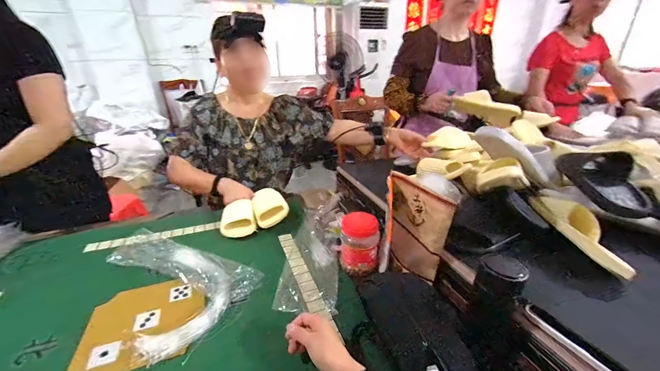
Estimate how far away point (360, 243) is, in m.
0.65
